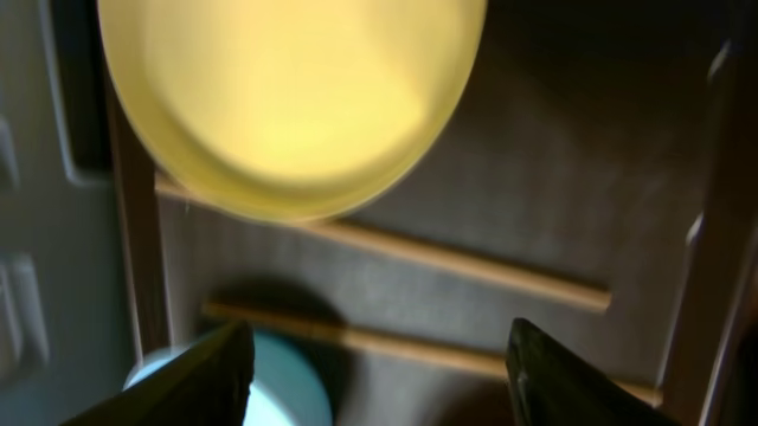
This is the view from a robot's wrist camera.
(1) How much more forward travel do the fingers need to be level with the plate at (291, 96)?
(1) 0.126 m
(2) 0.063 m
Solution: 1
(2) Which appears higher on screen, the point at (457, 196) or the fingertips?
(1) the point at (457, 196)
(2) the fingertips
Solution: 1
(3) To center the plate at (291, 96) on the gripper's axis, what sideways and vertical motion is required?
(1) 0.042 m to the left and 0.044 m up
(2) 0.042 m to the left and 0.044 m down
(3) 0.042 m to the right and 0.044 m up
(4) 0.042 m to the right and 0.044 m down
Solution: 1
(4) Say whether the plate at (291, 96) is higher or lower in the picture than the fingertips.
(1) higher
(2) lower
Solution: 1
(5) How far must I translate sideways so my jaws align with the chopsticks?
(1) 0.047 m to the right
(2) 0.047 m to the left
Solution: 1
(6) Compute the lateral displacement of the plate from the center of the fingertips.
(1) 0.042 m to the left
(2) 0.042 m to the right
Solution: 1
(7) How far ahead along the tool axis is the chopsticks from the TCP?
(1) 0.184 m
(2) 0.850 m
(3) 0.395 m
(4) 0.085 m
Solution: 4
